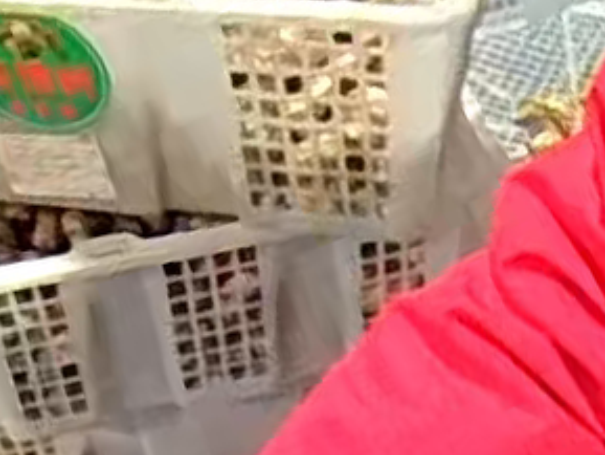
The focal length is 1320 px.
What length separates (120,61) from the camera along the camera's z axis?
0.674 metres

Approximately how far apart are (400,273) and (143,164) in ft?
0.590

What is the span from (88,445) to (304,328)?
193 mm

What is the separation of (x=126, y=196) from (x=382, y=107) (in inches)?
6.80

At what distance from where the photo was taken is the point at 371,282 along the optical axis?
31.95 inches

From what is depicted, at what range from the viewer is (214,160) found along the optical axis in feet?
2.446

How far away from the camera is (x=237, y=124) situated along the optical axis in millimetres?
700

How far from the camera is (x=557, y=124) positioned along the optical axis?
1.264 m

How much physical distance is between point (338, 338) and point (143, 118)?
0.226 metres

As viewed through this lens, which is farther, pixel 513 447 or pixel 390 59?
pixel 390 59

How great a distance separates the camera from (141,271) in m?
0.768

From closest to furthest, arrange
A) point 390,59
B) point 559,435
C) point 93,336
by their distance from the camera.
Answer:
1. point 559,435
2. point 390,59
3. point 93,336

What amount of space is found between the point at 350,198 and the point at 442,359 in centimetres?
32.7

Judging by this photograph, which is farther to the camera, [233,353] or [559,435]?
[233,353]

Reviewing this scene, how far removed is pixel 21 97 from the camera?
720mm

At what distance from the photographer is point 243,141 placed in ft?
2.306

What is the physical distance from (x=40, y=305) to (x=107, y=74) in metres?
0.159

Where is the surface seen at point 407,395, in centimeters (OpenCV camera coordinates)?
(3.0, 4.9, 39.4)

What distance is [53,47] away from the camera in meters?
0.682

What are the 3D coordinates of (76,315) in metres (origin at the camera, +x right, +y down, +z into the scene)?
(-0.134, 0.052, 0.782)

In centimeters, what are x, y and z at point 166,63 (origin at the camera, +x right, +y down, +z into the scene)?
(-7.1, -8.5, 68.0)

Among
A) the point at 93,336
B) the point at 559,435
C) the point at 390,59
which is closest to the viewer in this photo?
the point at 559,435
